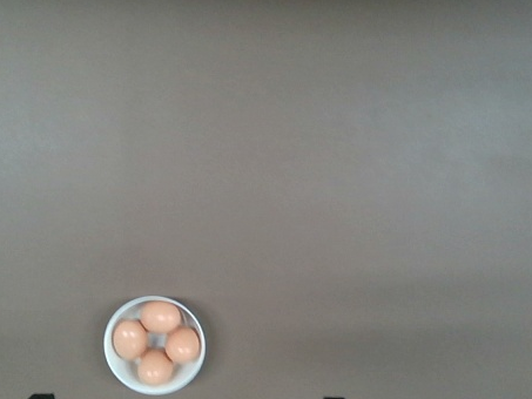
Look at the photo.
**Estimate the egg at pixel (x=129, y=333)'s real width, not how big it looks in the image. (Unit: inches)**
1.6 inches

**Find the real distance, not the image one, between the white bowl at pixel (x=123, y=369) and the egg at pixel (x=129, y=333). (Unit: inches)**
1.9 inches

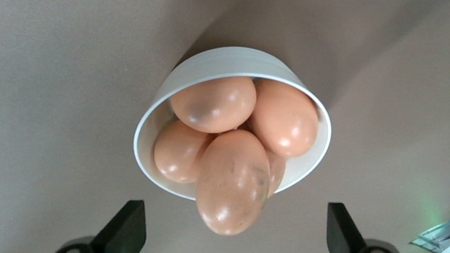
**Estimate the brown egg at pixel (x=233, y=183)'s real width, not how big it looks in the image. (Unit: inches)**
1.6 inches

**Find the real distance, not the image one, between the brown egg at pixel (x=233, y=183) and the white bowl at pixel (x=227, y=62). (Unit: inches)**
2.6 inches

